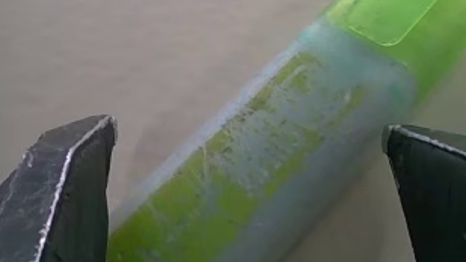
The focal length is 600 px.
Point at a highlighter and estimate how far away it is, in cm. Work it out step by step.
Location: (299, 140)
Edges: (230, 106), (331, 202)
Size in the image = sqrt((331 - 230)^2 + (202 - 106)^2) = 139 px
Actual size ≈ 2.5 cm
Distance = focal length * actual size / size in the image = 600 * 2.5 / 139 = 10.8 cm
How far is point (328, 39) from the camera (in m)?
0.11
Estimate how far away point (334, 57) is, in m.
0.11
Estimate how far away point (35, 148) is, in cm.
8.9
